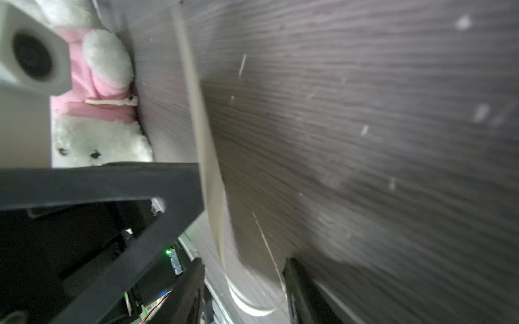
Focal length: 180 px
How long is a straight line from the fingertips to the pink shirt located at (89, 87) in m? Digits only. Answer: 0.283
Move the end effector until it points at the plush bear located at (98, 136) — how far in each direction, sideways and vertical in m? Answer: 0.210 left, 0.007 up
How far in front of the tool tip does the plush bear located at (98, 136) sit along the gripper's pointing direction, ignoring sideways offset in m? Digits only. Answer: 0.174
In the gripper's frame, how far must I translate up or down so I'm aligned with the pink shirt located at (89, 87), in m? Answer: 0.066 up
